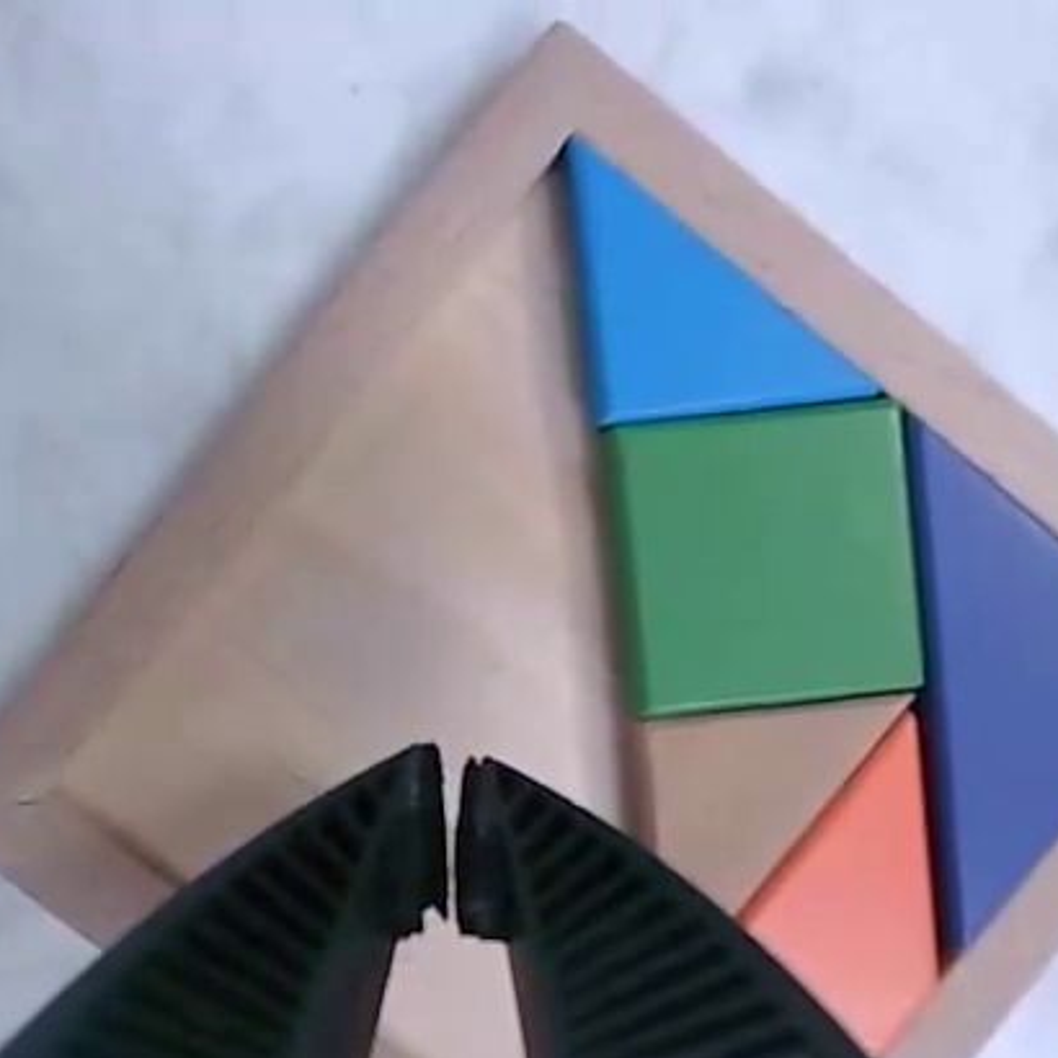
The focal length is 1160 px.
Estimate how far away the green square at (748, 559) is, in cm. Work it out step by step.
Physical span ≈ 3.5 cm
Opposite edges: (619, 572), (910, 543)
Apparent span = √((910 - 619)² + (572 - 543)²) = 292 px
Depth = focal length × physical span / apparent span = 1160 × 3.5 / 292 = 13.9 cm
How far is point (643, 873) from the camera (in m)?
0.104
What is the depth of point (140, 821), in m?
0.144
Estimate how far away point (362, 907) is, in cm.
10.3
